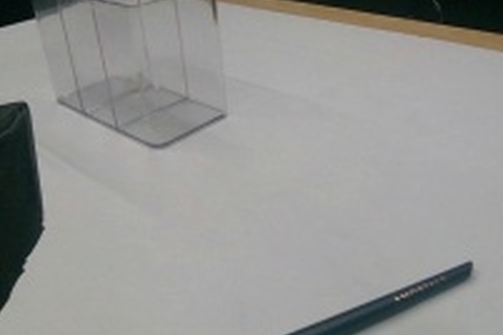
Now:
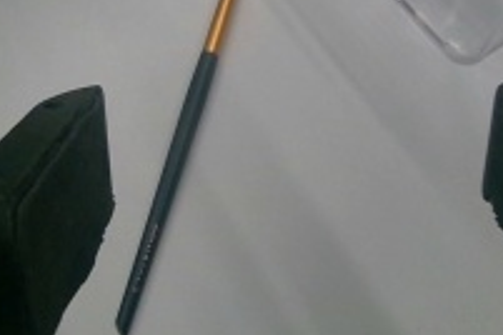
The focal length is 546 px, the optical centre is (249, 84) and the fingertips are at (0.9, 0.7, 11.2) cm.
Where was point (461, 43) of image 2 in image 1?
[155, 140]
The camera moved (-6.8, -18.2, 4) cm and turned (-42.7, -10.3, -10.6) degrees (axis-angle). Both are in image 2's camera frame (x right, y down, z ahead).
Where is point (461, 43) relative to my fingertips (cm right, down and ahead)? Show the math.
Same point in image 1: (155, 140)
Lens distortion: small
Corrected for the turn = (155, 140) rotated by (42.7, 10.3, 10.6) degrees = (283, -335)
Parallax in y = -335 - 43 = -378 px
Pixels from centre = -335 - 84 = -419 px
Depth = (focal length * move down - pixels from centre * move ahead) / parallax = (546 * (-18.2) - (-419) * 4) / (-378) = (-9937.2 - (-1676)) / (-378) = -8261.2 / (-378) = 21.9 cm
Right of the camera = (x - centre x) * depth / focal length = (461 - 249) * 21.9 / 546 = 8.5 cm
Down from the camera = (y - centre y) * depth / focal length = (43 - 84) * 21.9 / 546 = -1.6 cm
Offset = (right, down, depth) - fingertips = (8.5, -1.6, 21.9) - (0.9, 0.7, 11.2) = (7.6, -2.3, 10.7) cm
Between the fingers? no
